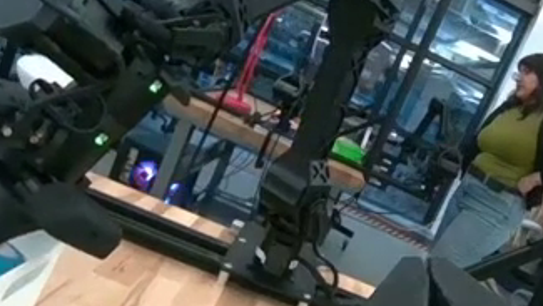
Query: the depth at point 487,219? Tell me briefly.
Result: Measured from the camera, point 487,219 is 2.25m away.
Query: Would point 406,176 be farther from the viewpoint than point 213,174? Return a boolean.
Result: False
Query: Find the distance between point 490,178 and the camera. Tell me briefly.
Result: Point 490,178 is at a depth of 2.26m.
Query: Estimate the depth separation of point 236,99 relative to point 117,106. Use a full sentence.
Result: The depth gap between point 117,106 and the farther point 236,99 is 1.84m.
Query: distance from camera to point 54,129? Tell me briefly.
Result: Judging by eye, point 54,129 is 0.42m from the camera.
